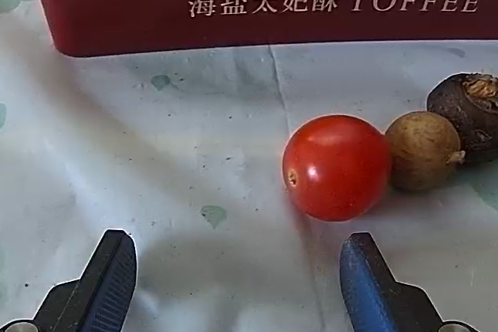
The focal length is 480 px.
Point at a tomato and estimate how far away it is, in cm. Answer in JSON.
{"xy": [338, 161], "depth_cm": 12.6}
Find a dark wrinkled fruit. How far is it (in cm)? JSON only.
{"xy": [471, 102], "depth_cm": 14.5}
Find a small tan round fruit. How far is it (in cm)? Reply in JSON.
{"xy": [424, 143], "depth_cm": 13.3}
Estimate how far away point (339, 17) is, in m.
0.182
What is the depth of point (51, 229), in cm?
13.4
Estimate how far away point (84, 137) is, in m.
0.157
